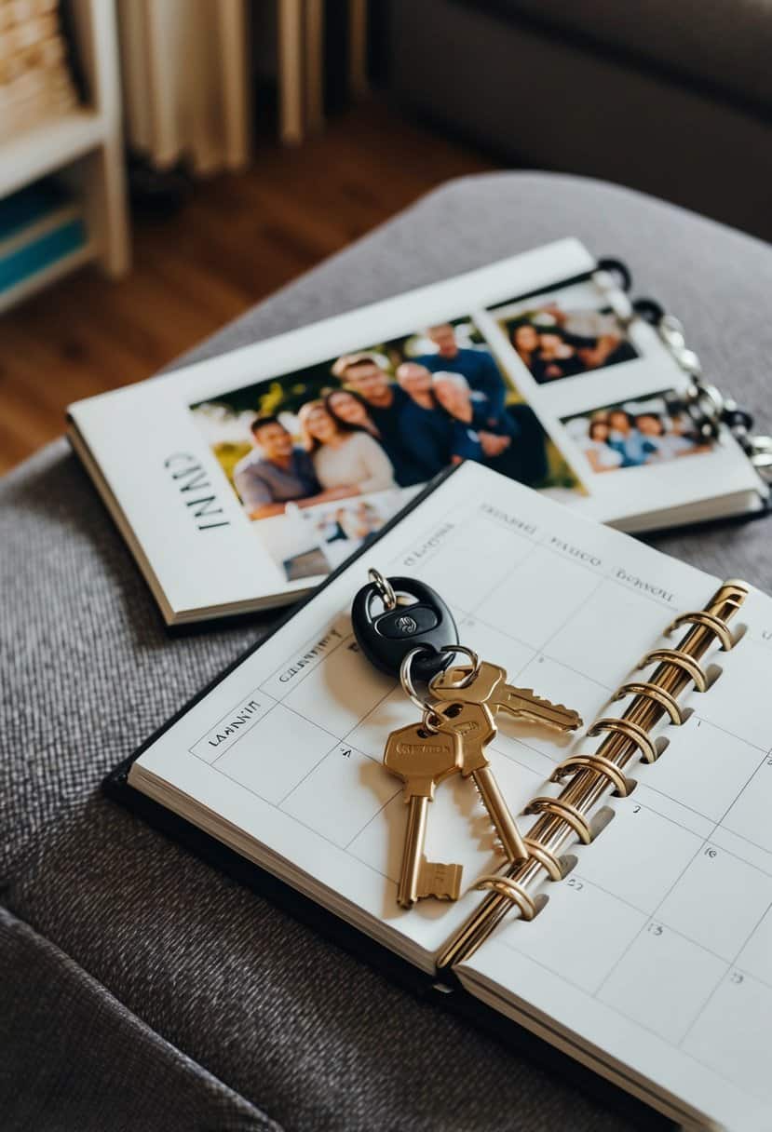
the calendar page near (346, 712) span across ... 0.16 meters.
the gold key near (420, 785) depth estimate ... 0.57 meters.
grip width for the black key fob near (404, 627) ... 0.03 meters.
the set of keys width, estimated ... 0.06 meters.
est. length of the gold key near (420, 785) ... 0.05 meters.
